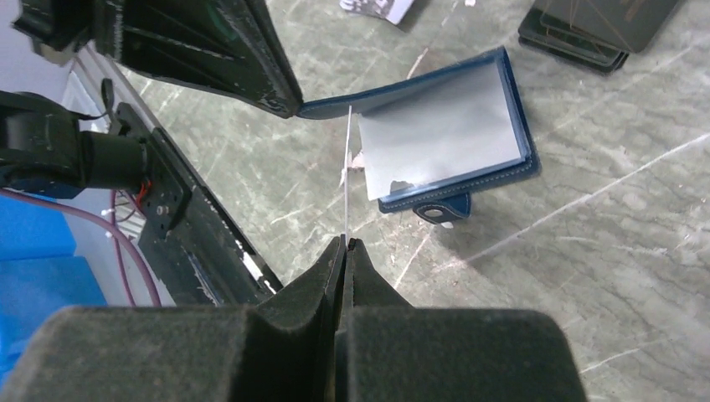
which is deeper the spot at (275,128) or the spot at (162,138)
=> For the spot at (275,128) versus the spot at (162,138), the deeper object is the spot at (162,138).
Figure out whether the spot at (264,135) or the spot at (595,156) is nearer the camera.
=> The spot at (595,156) and the spot at (264,135) differ in depth, and the closer of them is the spot at (595,156).
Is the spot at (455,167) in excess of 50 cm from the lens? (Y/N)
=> N
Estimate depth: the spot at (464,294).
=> The spot at (464,294) appears at a camera distance of 22.6 cm.
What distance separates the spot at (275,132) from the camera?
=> The estimated depth of the spot at (275,132) from the camera is 32.3 cm.
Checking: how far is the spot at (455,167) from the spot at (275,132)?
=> The segment joining the spot at (455,167) and the spot at (275,132) has a length of 17.6 cm.
